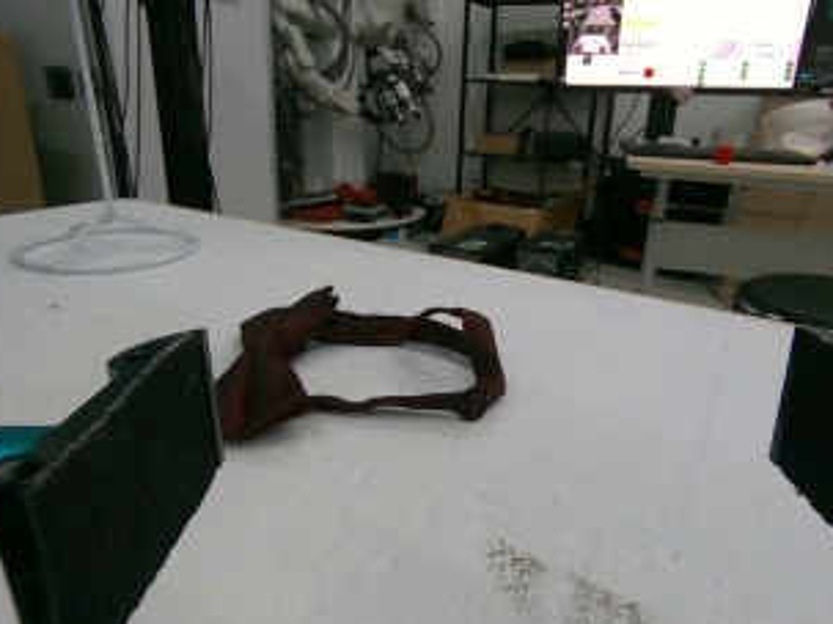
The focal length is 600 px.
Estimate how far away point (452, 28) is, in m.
3.28
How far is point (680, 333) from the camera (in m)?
0.36
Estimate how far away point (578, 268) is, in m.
1.99
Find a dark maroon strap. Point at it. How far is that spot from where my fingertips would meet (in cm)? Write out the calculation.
Where the fingertips would meet: at (478, 363), depth ≈ 11.2 cm
Dark maroon strap: at (262, 397), depth ≈ 24.1 cm
Ahead = object depth - fingertip depth = 24.1 - 11.2 = 12.9 cm
Right of the fingertips ≈ -7.7 cm
Down from the fingertips ≈ 2.1 cm
Distance = sqrt(ahead^2 + right^2 + down^2) = sqrt(12.9^2 + (-7.7)^2 + 2.1^2) = 15.2 cm
